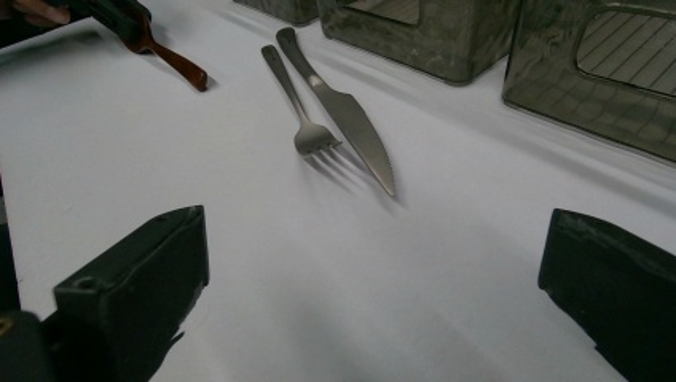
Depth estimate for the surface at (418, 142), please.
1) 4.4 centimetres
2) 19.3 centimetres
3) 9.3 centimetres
2

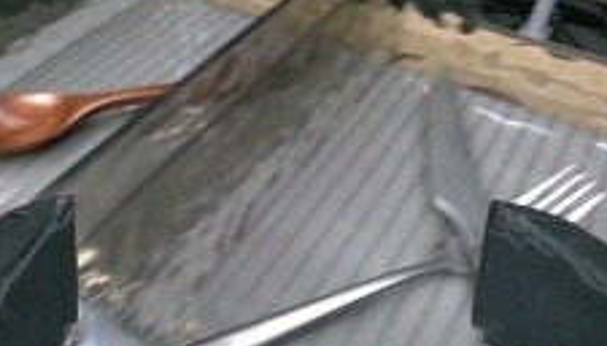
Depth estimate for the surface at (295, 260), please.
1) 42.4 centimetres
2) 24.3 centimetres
2

